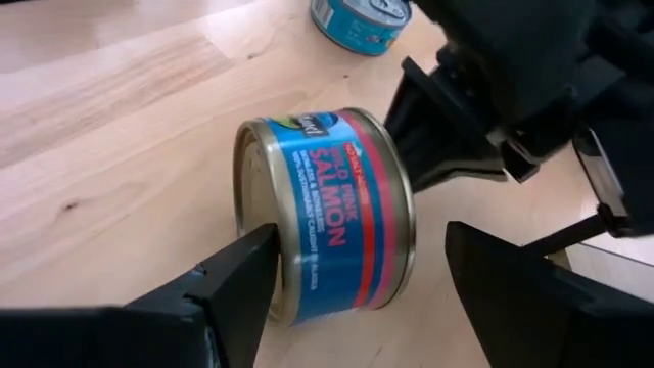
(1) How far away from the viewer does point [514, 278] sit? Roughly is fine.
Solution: ~72 millimetres
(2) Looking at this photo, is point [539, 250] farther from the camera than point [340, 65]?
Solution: No
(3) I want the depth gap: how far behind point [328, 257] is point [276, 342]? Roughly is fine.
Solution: ~46 millimetres
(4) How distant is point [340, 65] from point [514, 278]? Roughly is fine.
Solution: ~232 millimetres
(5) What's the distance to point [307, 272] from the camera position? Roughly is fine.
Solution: ~100 millimetres
